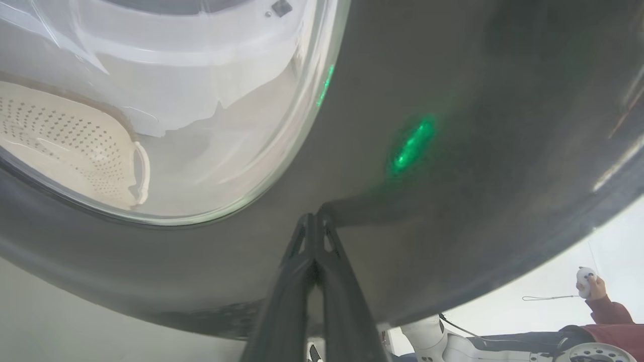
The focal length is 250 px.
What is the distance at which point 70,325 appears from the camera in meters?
0.372

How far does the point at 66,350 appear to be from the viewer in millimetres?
352

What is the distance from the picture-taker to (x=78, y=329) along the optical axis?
37.6cm
